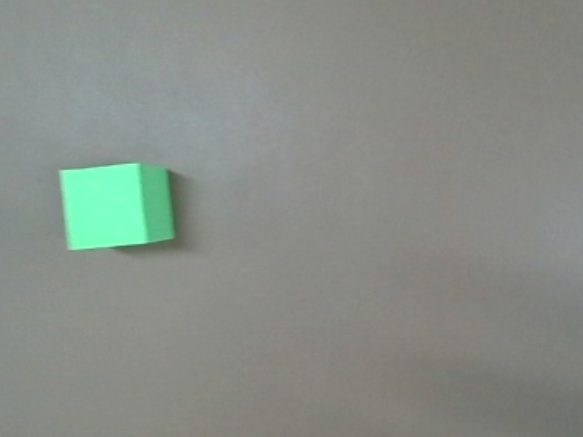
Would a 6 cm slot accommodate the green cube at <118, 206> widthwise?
No.
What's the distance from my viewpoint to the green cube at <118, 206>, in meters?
Depth: 0.445 m.
